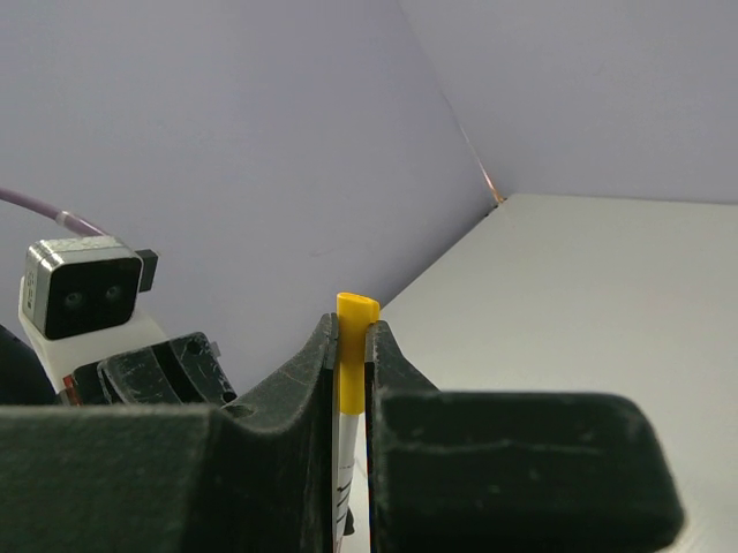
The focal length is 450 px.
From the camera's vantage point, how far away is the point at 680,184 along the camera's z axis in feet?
2.045

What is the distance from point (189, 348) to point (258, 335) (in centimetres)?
57.4

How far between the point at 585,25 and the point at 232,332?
0.684 meters

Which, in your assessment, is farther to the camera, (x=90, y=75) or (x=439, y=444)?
(x=90, y=75)

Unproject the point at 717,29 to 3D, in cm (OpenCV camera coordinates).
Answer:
(35.6, -25.5, 47.0)

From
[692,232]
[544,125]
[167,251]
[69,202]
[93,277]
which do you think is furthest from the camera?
[544,125]

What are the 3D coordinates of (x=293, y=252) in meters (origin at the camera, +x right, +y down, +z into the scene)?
(-0.146, -0.035, 0.786)

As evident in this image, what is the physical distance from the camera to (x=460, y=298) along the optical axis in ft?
2.387

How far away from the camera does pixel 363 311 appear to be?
0.460 feet

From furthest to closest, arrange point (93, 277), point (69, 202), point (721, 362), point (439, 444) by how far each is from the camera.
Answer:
point (69, 202) → point (721, 362) → point (93, 277) → point (439, 444)

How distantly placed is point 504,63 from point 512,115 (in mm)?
92

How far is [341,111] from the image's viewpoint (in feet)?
2.556

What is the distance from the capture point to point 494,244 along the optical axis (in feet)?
2.627

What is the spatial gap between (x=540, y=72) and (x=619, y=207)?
241mm

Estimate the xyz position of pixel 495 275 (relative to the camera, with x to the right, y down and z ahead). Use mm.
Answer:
(188, 4, 728)

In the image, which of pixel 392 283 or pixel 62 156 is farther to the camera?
pixel 392 283

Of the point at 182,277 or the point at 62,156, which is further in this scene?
the point at 182,277

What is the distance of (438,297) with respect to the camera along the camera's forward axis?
75.9 centimetres

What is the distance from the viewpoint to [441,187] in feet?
2.967

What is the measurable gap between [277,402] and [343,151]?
750 mm

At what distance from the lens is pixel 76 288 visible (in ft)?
0.656

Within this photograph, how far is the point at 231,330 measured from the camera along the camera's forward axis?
75.9 centimetres

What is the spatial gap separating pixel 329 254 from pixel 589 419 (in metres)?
0.788
